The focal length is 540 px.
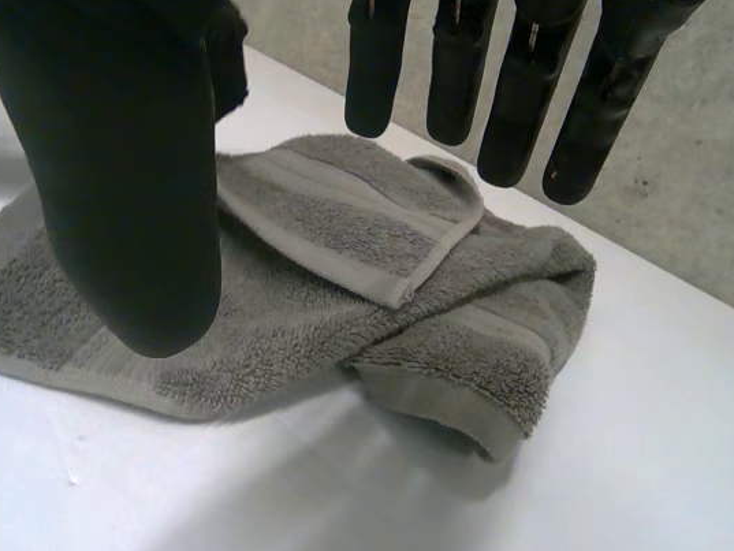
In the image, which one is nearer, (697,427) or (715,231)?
(697,427)

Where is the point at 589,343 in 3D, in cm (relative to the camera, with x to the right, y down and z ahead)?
(16.8, 5.2, 40.6)

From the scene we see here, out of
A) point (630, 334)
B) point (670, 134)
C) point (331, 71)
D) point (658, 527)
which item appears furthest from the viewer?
point (331, 71)

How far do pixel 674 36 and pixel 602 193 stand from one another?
0.18 metres

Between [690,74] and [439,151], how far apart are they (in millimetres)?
302

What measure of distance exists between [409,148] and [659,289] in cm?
33.5

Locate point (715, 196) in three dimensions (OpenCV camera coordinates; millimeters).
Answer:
(382, -87, 583)

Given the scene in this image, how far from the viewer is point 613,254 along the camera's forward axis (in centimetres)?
60.9

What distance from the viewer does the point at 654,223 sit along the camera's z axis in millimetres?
624

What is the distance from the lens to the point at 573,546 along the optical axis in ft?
0.77

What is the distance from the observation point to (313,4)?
814 mm

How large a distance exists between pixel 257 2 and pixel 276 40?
0.07 m

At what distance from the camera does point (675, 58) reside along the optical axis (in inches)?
22.50

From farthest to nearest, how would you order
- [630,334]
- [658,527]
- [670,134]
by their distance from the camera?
[670,134] > [630,334] > [658,527]

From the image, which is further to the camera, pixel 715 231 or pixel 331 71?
pixel 331 71

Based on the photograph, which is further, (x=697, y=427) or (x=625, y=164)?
(x=625, y=164)

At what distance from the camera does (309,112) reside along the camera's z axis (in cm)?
67.1

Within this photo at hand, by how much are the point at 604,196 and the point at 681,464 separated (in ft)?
1.35

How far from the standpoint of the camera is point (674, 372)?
0.40 metres

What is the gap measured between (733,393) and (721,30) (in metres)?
0.38

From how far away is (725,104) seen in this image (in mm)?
557

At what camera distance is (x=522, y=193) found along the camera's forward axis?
2.276ft

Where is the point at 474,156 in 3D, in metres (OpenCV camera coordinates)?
(0.147, -0.162, 0.729)
